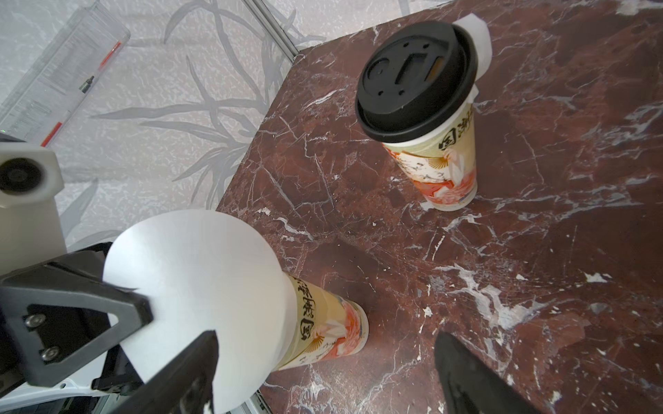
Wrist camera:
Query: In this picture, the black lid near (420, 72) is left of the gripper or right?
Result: right
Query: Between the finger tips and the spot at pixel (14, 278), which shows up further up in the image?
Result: the spot at pixel (14, 278)
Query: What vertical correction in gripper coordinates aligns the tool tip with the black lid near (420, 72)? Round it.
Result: up 9cm
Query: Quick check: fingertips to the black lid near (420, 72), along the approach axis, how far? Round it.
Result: 12cm
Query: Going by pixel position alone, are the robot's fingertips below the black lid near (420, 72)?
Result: yes
